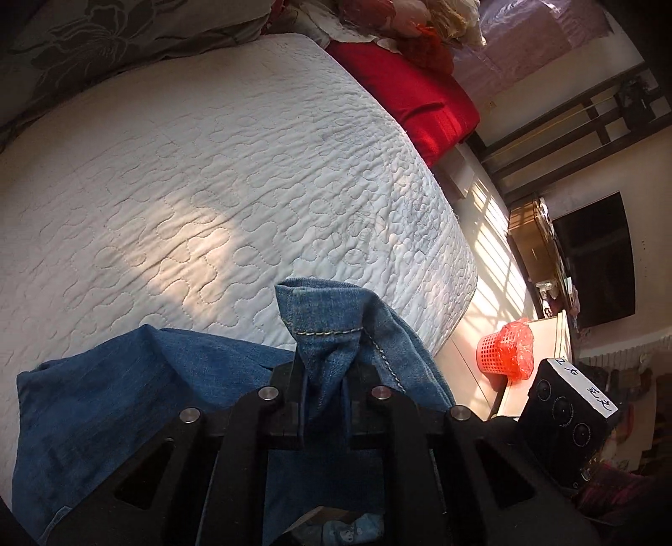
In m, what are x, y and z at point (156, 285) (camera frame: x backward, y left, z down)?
(-0.174, 0.133, 0.008)

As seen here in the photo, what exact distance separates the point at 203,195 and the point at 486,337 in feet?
4.596

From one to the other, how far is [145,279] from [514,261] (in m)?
2.384

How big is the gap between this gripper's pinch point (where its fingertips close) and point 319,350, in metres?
0.040

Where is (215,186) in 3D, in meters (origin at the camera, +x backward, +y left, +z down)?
(-0.216, 0.101, -0.083)

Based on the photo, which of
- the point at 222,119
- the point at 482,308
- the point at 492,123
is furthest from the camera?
the point at 492,123

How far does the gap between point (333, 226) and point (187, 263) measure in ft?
0.502

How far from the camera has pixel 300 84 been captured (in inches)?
11.80

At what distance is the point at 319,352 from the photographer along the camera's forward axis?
0.301 ft

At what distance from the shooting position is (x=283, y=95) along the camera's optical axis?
0.279 meters

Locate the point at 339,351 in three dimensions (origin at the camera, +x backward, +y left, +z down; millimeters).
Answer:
(-92, -6, 28)

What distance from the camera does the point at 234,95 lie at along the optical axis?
24.6 centimetres

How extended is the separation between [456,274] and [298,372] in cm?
36.8

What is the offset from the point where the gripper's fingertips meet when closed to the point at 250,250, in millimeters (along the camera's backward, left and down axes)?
(-92, 65, -56)

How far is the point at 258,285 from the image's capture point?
22.0 cm

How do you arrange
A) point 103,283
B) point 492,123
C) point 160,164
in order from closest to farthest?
point 103,283 → point 160,164 → point 492,123

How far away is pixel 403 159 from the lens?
0.366 metres

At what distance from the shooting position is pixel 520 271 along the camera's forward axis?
1812 millimetres

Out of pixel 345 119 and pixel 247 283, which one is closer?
pixel 247 283

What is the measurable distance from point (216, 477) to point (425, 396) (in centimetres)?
9.0

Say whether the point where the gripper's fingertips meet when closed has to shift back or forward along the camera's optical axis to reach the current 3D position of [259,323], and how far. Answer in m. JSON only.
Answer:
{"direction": "forward", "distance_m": 0.084}

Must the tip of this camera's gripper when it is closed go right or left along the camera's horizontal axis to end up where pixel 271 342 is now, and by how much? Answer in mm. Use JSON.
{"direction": "left", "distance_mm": 45}

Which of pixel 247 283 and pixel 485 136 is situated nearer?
pixel 247 283

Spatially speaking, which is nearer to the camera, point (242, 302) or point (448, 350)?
point (242, 302)

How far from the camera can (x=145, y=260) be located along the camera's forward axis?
0.172m

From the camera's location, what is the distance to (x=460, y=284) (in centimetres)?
38.5

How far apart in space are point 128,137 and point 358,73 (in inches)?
20.17
